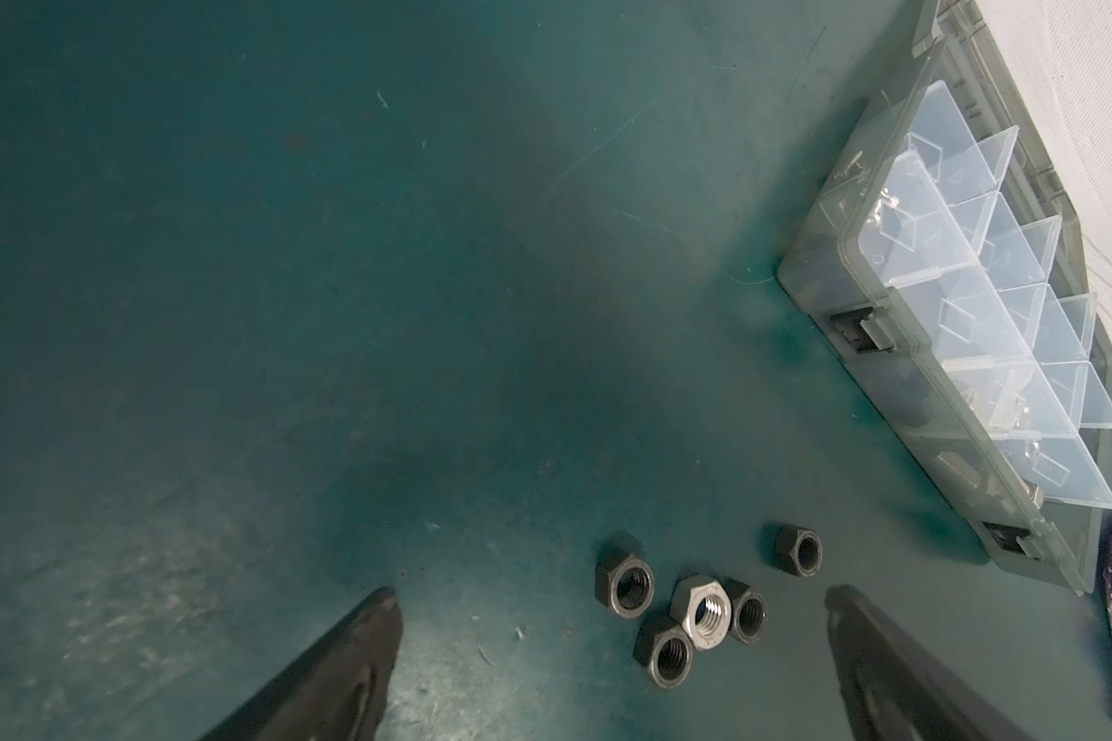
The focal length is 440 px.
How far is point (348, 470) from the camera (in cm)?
13.6
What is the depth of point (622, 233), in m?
0.195
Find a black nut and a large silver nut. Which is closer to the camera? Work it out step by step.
Black nut: at (798, 546), depth ~ 22.1 cm
Large silver nut: at (699, 600), depth ~ 18.0 cm
Compare the depths: 18.0 < 22.1
Answer: large silver nut
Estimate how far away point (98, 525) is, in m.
0.109
